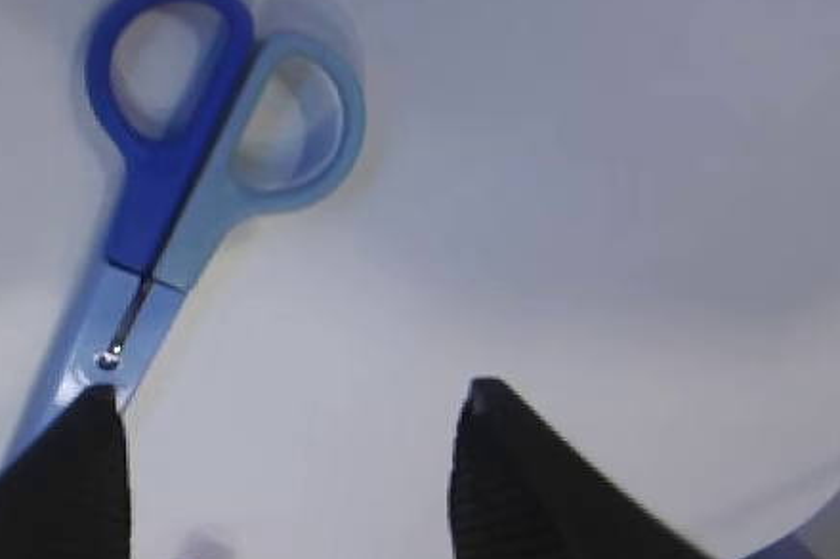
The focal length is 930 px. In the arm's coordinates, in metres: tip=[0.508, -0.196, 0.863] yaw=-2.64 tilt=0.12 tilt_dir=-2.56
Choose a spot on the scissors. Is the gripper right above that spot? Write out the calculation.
Scissors: pixel (168, 191)
Going straight down, the gripper lands at: (240, 205)
Gap right in the image ≈ -0.014 m
Gap up in the image ≈ 0.004 m
Image right, in the arm's axes = (cos(yaw), sin(yaw)) = (cos(-2.64), sin(-2.64)) = (-0.877, -0.481)
Image up, in the arm's axes = (-sin(yaw), cos(yaw)) = (0.481, -0.877)
Move = gap right × image right + gap up × image up = -0.014 × (-0.877, -0.481) + 0.004 × (0.481, -0.877) = (0.014, 0.003) m
New position = tip + move = (0.508, -0.196) + (0.014, 0.003) = (0.522, -0.193) m
Length of the move = √(0.014² + 0.003²) = 0.014 m
Lined up (within 0.02 m)? 0.014 < 0.02, so yes
